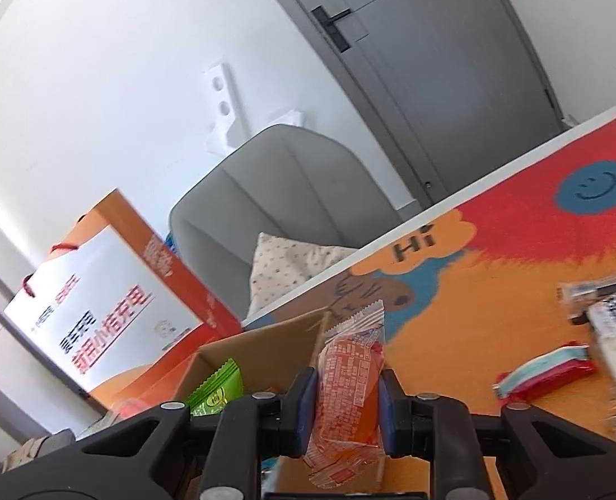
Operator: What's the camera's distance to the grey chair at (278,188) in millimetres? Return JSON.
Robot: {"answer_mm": 982}
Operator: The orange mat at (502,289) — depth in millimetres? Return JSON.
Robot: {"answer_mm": 335}
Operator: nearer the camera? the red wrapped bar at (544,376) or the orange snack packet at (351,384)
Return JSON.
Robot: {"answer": "orange snack packet"}
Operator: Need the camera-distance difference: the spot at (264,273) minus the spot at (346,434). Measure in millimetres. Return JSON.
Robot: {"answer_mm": 800}
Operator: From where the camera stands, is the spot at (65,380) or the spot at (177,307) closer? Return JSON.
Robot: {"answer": "spot at (177,307)"}
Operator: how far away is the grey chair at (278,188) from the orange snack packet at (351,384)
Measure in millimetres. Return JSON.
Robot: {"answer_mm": 883}
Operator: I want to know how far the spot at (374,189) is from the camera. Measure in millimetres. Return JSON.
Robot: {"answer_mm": 946}
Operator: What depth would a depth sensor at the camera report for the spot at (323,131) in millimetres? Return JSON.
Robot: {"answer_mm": 1875}
